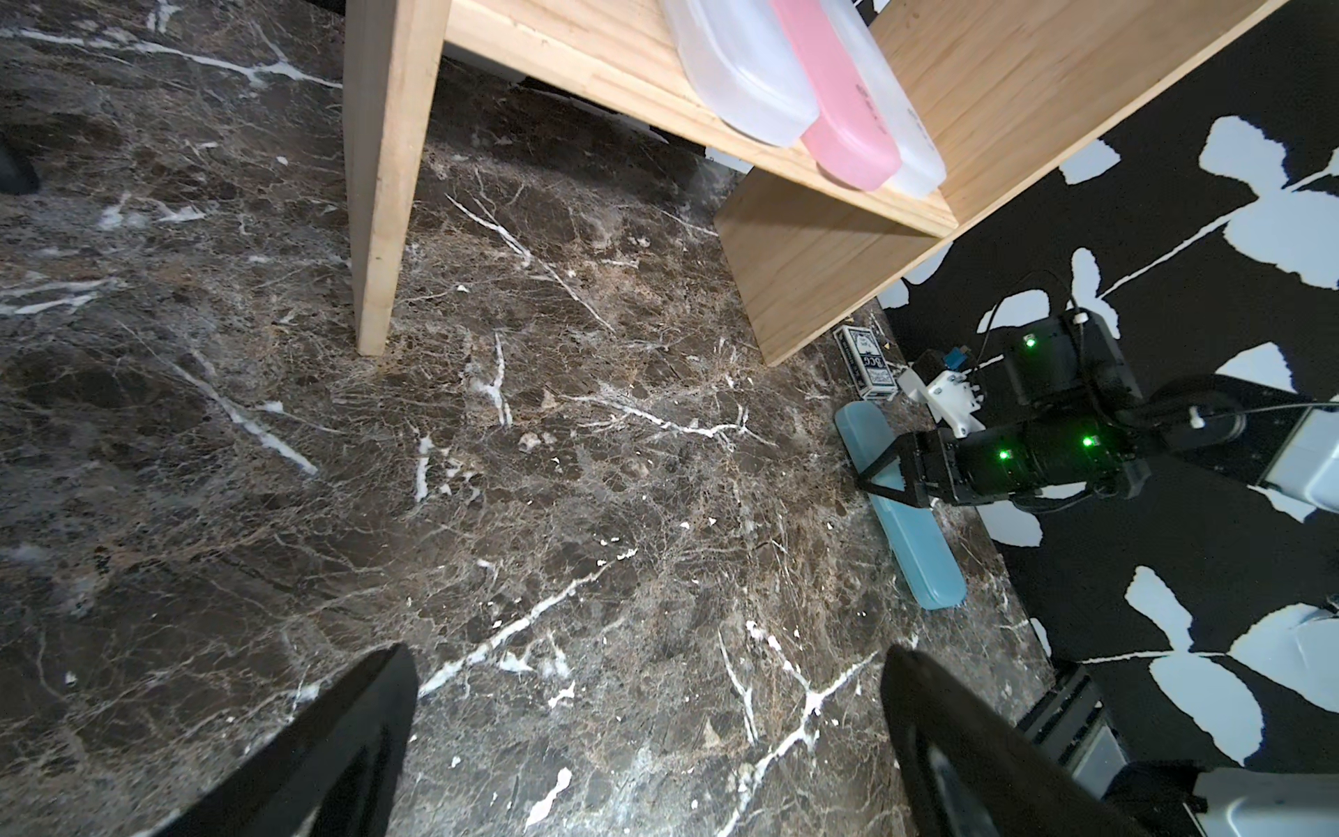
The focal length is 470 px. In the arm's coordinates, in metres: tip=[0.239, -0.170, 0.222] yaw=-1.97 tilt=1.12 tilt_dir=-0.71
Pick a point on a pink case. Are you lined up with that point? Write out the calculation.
Pink case: pixel (848, 141)
Going straight down, the gripper lands at: (444, 704)
Gap right in the picture ~ 0.103 m
Gap up in the picture ~ 0.234 m
Picture right, in the arm's axes = (cos(yaw), sin(yaw)) = (cos(-1.97), sin(-1.97)) = (-0.389, -0.921)
Picture up, in the arm's axes = (-sin(yaw), cos(yaw)) = (0.921, -0.389)
Move = gap right * picture right + gap up * picture up = 0.103 * (-0.389, -0.921) + 0.234 * (0.921, -0.389) = (0.175, -0.186) m
Goal = tip + move = (0.239, -0.170) + (0.175, -0.186) = (0.414, -0.356) m
Distance to move = sqrt(0.175**2 + (-0.186)**2) = 0.255 m
Lined up (within 0.02 m)? 0.255 >= 0.02, so no
